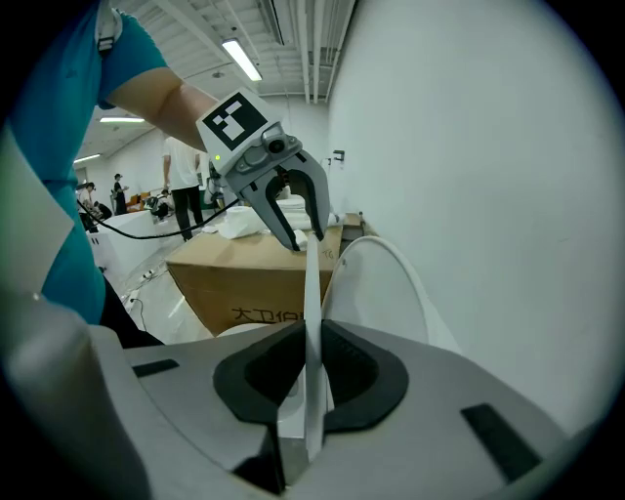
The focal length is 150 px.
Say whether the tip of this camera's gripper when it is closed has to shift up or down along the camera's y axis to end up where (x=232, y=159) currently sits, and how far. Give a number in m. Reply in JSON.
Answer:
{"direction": "up", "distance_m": 0.147}

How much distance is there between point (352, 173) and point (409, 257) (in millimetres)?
971

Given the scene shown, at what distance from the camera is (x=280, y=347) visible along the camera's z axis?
7.1cm

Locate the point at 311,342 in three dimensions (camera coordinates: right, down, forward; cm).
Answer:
(-0.2, 6.9, 9.6)

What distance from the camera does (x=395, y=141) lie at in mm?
471

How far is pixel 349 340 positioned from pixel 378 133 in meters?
0.905

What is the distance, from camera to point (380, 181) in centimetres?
64.5

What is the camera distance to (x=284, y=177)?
0.181m

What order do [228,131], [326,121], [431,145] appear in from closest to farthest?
[228,131] < [431,145] < [326,121]

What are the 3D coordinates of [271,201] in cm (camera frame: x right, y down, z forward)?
(-5.1, -5.6, 17.2)

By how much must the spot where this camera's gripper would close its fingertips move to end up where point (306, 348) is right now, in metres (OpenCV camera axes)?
(0.001, 0.020, -0.013)

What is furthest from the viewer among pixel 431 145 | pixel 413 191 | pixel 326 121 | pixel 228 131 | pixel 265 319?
pixel 326 121

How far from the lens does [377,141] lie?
2.100ft

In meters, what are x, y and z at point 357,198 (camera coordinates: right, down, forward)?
(0.311, -0.345, 0.991)

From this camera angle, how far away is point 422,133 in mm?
318

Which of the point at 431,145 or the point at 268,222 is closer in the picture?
the point at 268,222

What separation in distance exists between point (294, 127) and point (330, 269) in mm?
3949

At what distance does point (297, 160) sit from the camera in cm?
16.3

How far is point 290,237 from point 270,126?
0.422 feet

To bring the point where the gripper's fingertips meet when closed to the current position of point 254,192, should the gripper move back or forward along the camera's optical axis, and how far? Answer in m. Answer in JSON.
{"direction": "forward", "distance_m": 0.056}

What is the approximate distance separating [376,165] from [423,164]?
0.380 meters

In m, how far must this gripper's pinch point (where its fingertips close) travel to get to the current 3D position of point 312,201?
0.126

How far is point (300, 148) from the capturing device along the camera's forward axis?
16.0 centimetres

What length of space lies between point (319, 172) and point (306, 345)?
17.8 cm

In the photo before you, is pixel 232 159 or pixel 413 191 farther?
pixel 413 191

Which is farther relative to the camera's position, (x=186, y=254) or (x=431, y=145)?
(x=186, y=254)

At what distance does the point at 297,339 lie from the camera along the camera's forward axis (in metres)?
0.089
